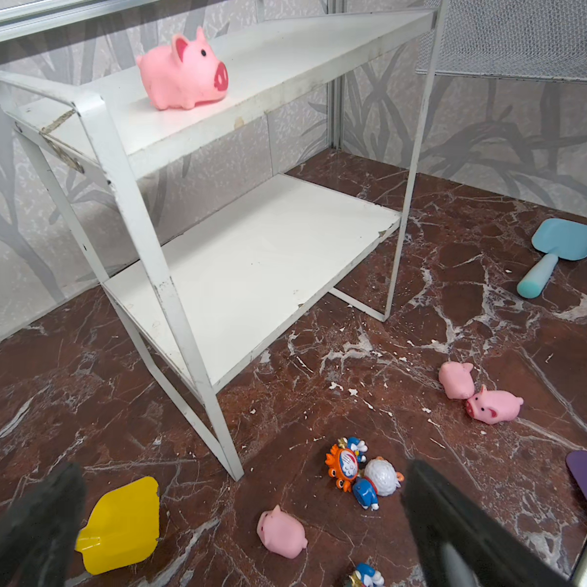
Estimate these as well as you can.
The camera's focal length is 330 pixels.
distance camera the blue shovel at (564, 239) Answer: 51.5 centimeters, roughly.
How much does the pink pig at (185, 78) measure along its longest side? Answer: 4.2 centimeters, roughly.
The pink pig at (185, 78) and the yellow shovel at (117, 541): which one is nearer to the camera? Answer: the pink pig
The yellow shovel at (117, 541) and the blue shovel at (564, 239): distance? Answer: roughly 72.7 centimeters
